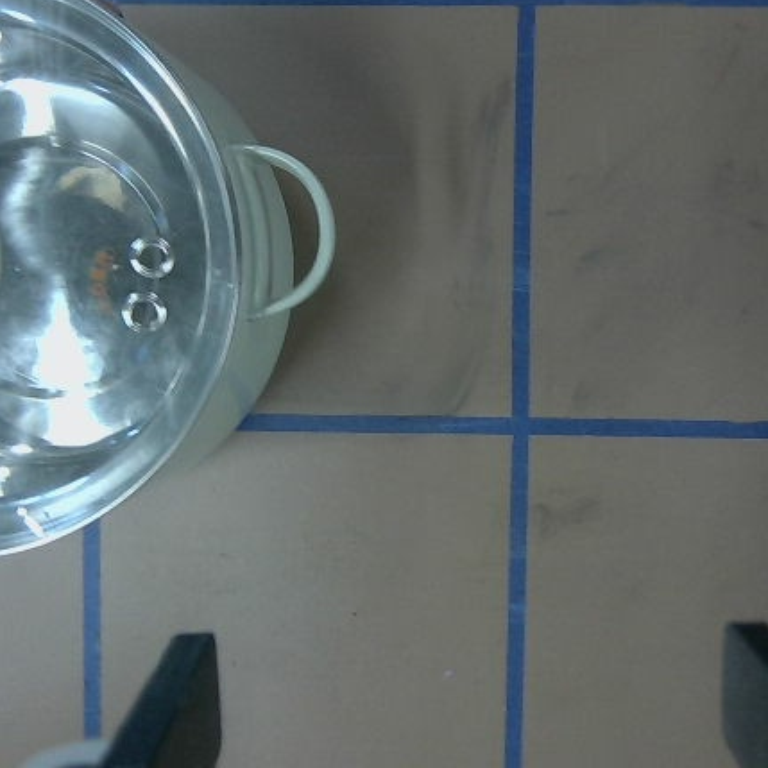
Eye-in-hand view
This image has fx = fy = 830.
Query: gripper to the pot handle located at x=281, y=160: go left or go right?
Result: Left
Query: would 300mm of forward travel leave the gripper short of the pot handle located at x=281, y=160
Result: No
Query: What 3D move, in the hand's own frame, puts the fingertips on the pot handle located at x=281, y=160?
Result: 64mm left, 115mm up and 198mm forward
